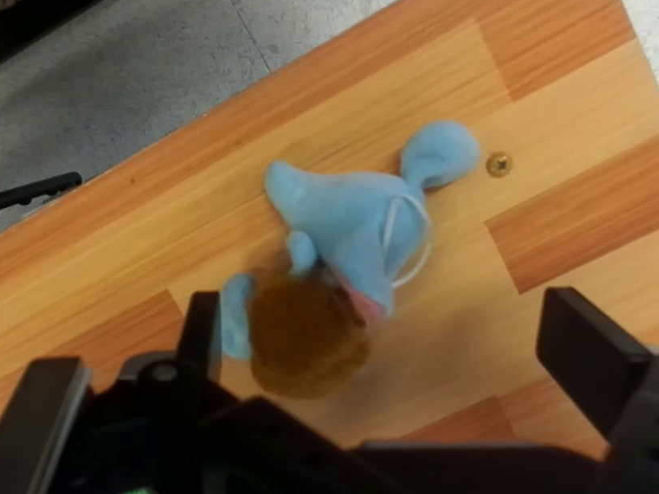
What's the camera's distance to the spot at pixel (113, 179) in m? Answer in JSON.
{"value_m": 0.200}
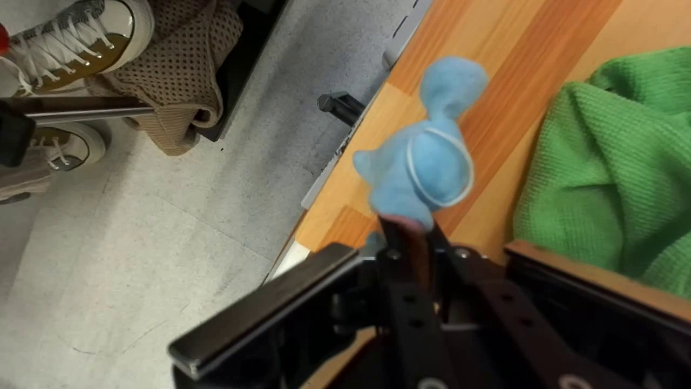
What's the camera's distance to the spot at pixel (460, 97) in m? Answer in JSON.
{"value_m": 0.151}
